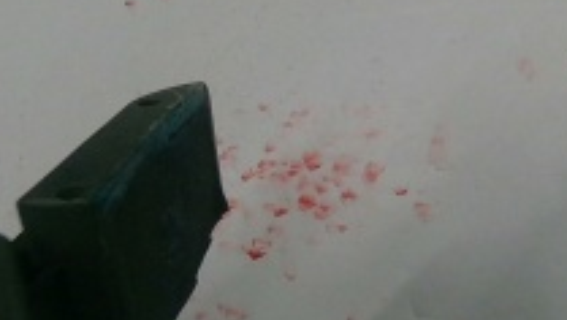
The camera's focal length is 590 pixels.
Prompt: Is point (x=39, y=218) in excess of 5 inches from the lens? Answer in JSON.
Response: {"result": false}

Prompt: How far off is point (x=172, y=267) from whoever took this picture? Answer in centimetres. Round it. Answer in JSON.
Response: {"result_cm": 9}

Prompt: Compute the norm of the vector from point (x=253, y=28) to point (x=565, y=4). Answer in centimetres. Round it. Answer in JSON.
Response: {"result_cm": 9}

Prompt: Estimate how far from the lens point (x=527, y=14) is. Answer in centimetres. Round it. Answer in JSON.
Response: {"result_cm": 15}

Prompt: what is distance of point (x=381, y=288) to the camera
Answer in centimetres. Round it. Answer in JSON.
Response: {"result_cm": 13}

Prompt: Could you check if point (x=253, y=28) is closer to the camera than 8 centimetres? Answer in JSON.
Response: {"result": false}

